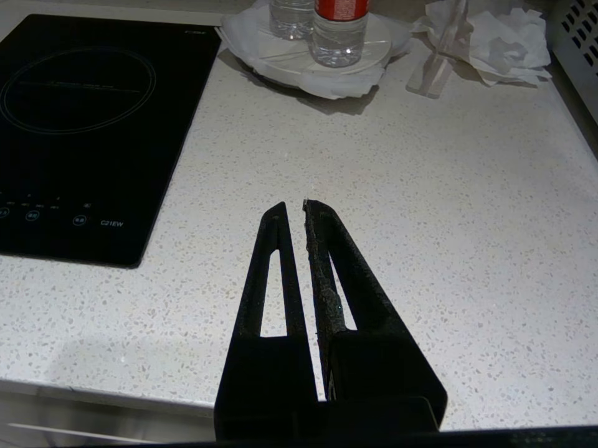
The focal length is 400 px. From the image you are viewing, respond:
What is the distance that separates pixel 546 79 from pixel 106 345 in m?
0.622

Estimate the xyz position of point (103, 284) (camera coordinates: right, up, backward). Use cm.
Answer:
(-16.9, -5.2, -33.0)

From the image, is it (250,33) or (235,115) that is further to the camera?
(250,33)

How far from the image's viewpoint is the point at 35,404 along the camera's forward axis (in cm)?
30.8

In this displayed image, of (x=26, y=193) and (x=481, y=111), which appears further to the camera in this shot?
(x=481, y=111)

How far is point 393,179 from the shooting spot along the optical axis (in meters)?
0.432

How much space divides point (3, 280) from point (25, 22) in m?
0.467

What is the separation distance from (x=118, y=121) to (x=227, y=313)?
281 millimetres

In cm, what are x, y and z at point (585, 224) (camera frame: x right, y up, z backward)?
(28.1, -0.1, -41.4)

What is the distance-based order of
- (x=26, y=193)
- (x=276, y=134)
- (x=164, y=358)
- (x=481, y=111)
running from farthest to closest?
(x=481, y=111), (x=276, y=134), (x=26, y=193), (x=164, y=358)

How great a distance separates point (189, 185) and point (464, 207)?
28.0 centimetres

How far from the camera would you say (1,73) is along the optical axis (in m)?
0.494

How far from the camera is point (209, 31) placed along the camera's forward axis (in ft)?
1.937

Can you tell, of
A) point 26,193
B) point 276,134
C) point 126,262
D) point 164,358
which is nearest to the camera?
point 164,358

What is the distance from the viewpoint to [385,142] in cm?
46.7

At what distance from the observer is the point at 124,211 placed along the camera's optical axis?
37.5 centimetres

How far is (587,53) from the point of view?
50.3 centimetres

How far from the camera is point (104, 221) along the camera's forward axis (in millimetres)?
366

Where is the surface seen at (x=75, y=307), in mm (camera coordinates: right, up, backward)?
(-185, -69, -316)

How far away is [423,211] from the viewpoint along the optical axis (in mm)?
408

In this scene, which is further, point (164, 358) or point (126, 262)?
point (126, 262)

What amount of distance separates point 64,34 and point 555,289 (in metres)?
0.688

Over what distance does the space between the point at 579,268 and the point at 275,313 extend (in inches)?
11.15
